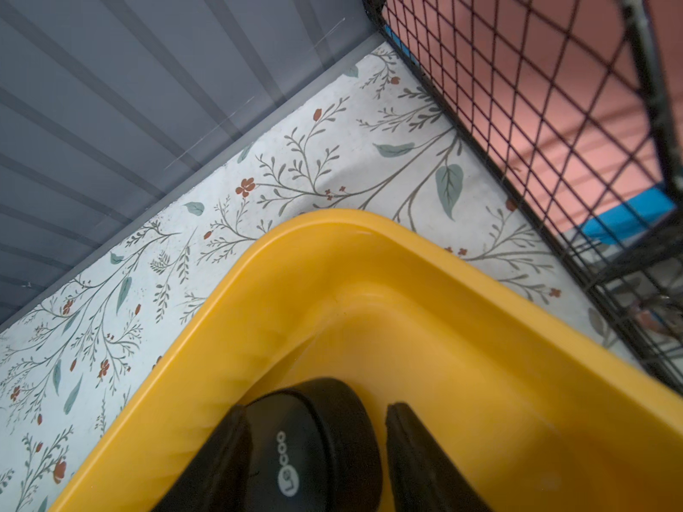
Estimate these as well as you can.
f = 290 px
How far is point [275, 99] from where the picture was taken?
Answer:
approximately 27.2 cm
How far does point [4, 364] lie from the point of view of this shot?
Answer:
approximately 28.6 cm
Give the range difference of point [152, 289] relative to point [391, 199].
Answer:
approximately 5.5 cm
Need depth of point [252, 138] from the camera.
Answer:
approximately 25.1 cm
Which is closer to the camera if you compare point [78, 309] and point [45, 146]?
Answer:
point [45, 146]
